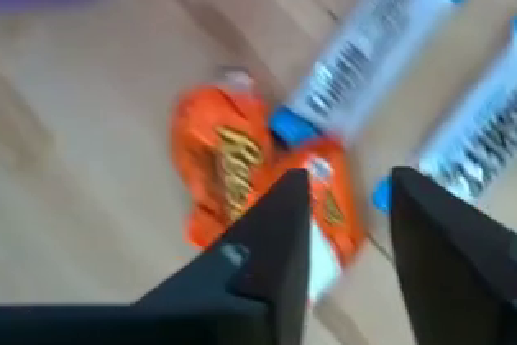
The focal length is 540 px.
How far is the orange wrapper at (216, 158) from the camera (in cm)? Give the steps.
True size ≈ 4.2 cm
Opposite edges: (175, 164), (271, 152)
Apparent size = √((271 − 175)² + (164 − 152)²) = 97 px
Distance from the camera = focal length × true size / apparent size = 540 × 4.2 / 97 = 23.4 cm
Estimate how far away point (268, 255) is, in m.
0.07
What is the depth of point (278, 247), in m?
0.07
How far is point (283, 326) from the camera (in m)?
0.06
